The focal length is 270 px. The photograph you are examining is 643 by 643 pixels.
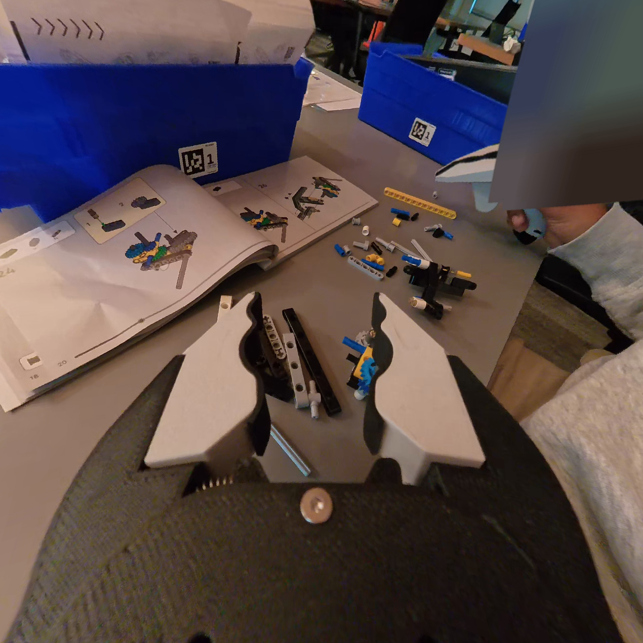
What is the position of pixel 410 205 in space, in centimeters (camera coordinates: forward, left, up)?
(36.7, -12.1, 15.8)

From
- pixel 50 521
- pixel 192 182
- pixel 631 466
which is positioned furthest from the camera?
pixel 192 182

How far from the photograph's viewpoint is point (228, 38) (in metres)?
0.205

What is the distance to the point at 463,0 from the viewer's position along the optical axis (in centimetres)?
483.5

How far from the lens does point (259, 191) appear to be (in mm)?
299

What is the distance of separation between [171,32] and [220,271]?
0.160 meters

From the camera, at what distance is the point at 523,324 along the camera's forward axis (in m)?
1.377

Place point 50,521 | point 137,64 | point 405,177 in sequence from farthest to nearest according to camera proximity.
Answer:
1. point 405,177
2. point 137,64
3. point 50,521

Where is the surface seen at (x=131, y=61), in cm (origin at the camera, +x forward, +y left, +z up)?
(18.1, 12.8, 17.5)

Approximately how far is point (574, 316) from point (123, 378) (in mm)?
2044

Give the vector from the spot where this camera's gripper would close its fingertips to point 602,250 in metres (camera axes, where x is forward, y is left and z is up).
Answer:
(0.145, -0.311, 0.064)

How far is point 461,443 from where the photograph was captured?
65 mm

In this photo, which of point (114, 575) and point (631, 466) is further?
point (631, 466)

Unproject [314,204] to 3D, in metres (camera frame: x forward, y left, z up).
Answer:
(0.310, 0.008, 0.135)

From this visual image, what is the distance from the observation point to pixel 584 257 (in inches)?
12.22

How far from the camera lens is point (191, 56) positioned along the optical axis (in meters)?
0.201

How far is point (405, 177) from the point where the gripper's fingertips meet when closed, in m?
0.357

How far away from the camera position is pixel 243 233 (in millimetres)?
215

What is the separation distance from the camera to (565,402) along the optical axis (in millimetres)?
187

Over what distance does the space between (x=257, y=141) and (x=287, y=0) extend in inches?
4.30

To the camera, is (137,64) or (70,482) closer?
(70,482)

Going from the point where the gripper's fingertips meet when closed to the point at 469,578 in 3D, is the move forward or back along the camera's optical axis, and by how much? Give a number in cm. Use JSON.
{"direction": "back", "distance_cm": 11.1}

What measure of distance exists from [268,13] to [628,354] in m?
0.395

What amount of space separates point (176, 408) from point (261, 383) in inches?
0.90

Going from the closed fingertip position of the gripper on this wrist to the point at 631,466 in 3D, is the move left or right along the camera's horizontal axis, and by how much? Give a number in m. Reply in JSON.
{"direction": "right", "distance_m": 0.161}

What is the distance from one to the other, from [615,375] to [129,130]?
39.2 centimetres

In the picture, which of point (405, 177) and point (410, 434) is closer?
point (410, 434)
